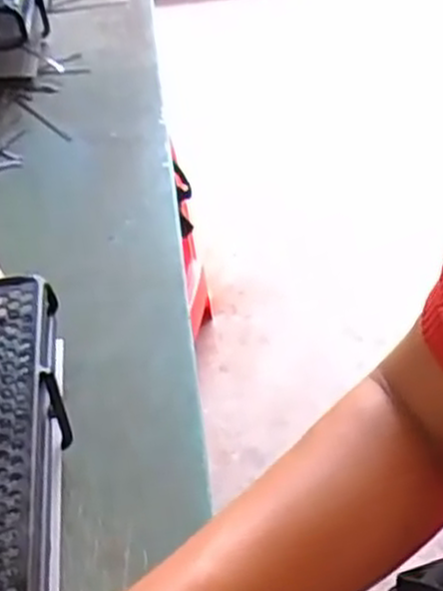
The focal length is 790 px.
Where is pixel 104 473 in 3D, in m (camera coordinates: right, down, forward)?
(-0.082, 0.125, 0.545)

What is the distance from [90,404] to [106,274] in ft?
0.512

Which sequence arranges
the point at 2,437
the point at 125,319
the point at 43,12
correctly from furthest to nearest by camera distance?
1. the point at 43,12
2. the point at 125,319
3. the point at 2,437

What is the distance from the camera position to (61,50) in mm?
971

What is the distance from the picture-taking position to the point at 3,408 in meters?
0.586

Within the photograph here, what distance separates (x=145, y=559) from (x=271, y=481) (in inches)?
7.38

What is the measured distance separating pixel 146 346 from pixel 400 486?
31.5cm

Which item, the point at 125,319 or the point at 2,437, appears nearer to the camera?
the point at 2,437

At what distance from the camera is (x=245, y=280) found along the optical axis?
1.667m

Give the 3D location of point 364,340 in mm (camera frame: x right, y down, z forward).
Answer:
(263, 86, 1460)

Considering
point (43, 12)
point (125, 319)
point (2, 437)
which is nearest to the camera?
point (2, 437)

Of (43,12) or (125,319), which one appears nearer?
(125,319)

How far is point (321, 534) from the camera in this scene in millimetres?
341

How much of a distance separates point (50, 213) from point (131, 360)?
0.221 metres

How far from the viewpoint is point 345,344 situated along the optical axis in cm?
147.4

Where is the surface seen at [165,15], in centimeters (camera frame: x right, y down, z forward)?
(-15.0, -73.5, 224.7)

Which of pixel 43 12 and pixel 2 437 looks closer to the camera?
pixel 2 437

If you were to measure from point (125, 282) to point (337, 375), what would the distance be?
783 mm

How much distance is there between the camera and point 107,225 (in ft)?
2.477

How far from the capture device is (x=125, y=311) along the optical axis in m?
0.668

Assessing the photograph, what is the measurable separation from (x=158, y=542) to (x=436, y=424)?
0.786 ft

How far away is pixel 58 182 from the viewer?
806 mm

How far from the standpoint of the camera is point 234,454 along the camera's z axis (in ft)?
4.252
